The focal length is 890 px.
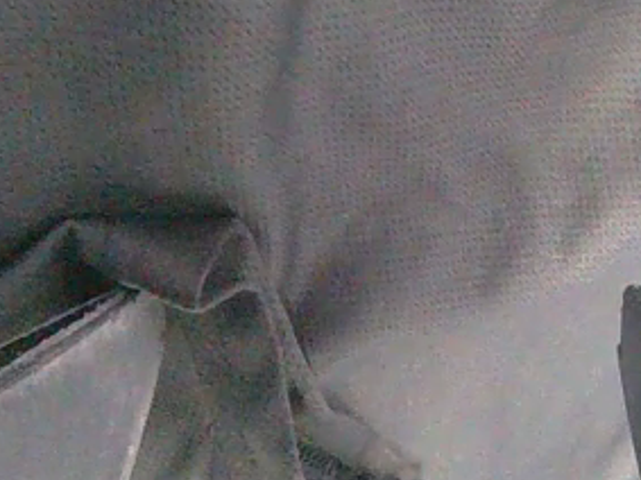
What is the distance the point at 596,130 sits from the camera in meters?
0.172

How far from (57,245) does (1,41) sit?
33 mm

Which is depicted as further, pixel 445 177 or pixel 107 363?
pixel 445 177

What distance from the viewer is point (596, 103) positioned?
0.168 meters

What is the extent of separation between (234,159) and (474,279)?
0.062 meters

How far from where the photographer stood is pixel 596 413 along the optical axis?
248 mm

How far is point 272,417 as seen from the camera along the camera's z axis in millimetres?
176

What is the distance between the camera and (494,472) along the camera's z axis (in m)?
0.246

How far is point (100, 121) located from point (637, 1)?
9.8cm

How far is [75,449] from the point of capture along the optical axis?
0.121m

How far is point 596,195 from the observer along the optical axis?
0.178 meters

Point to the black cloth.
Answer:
(263, 372)

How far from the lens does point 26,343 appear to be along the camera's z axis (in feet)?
0.380

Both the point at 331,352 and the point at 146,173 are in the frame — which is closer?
the point at 146,173

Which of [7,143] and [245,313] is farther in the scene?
[245,313]

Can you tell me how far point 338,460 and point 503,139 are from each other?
0.278 feet

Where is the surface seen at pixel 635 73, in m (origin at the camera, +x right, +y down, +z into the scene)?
(0.062, -0.033, 0.167)

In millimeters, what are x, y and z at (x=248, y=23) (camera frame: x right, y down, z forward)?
(-10, -31, 126)
